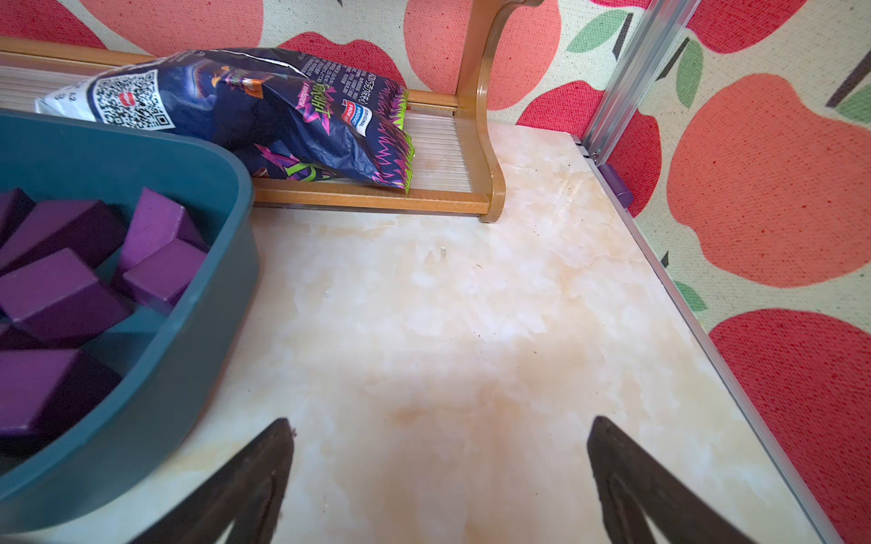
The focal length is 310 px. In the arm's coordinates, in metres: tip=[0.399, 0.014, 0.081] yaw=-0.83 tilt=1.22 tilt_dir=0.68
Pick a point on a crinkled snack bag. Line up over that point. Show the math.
Crinkled snack bag: at (306, 129)
Spot straight below the gripper: (415, 480)
Error right in the image: about -0.086 m
Error up in the image: about 0.160 m
Image right, in the arm's axes = (cos(yaw), sin(yaw)) = (cos(-0.83), sin(-0.83)) = (0.675, -0.738)
Image up, in the arm's axes = (-sin(yaw), cos(yaw)) = (0.738, 0.675)
Move = error right * image right + error up * image up = -0.086 * (0.675, -0.738) + 0.160 * (0.738, 0.675) = (0.060, 0.171) m
New position = tip + move = (0.399, 0.014) + (0.060, 0.171) = (0.459, 0.185) m
Length of the move = sqrt(0.060^2 + 0.171^2) = 0.181 m
Lined up before moving (within 0.02 m)? 0.181 >= 0.02, so no
